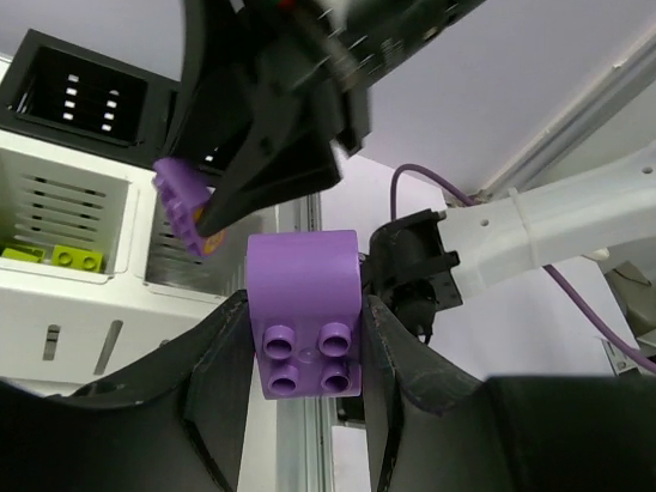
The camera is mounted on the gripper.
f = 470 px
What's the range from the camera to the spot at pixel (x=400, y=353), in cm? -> The spot at pixel (x=400, y=353) lies at roughly 9.4 cm from the camera.
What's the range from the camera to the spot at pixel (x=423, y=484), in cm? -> The spot at pixel (x=423, y=484) lies at roughly 6.2 cm from the camera.
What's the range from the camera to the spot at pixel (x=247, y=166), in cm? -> The spot at pixel (x=247, y=166) lies at roughly 20.5 cm from the camera.
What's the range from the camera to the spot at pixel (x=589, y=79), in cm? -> The spot at pixel (x=589, y=79) lies at roughly 61.1 cm from the camera.
